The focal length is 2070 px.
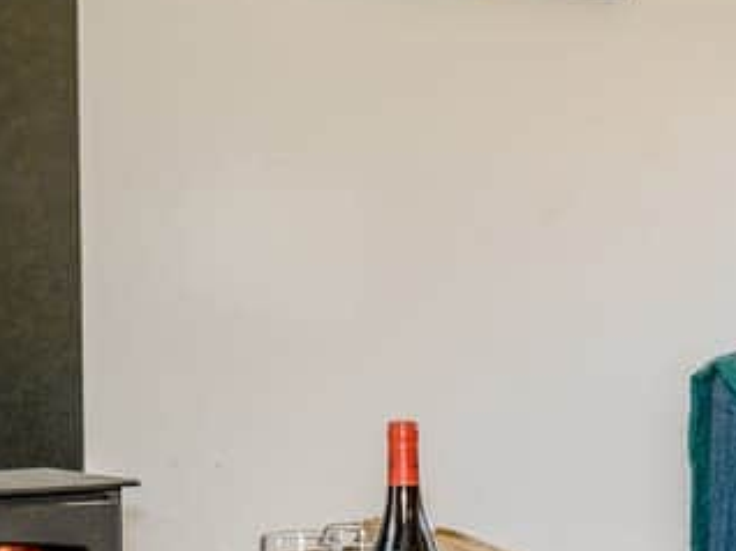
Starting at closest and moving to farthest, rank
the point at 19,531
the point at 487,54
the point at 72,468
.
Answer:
the point at 19,531
the point at 72,468
the point at 487,54

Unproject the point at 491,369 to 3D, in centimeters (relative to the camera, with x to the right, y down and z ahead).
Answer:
(23, 17, 378)

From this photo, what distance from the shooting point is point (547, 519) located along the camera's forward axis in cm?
383

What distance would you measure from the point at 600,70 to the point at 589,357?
0.54 m

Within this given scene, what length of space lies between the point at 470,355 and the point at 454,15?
0.62 metres

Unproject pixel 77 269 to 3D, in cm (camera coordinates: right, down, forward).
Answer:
(-45, -1, 322)

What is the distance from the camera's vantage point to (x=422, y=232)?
3.71 m

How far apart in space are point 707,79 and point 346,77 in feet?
2.68

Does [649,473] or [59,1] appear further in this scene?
[649,473]

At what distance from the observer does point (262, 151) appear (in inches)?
139

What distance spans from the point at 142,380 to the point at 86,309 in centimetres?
15

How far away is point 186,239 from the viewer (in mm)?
3461

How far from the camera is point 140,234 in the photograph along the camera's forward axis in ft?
11.2

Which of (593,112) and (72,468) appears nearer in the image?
(72,468)

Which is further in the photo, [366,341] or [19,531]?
[366,341]

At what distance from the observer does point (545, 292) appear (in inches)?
152

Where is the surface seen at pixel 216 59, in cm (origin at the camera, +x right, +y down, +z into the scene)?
(-25, -36, 351)

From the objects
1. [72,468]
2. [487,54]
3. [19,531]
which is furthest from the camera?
[487,54]

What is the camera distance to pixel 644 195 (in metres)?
3.97

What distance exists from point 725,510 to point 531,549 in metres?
0.76

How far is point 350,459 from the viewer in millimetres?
3613

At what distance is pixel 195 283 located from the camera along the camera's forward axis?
3468 mm

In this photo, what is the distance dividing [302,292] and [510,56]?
0.62 meters
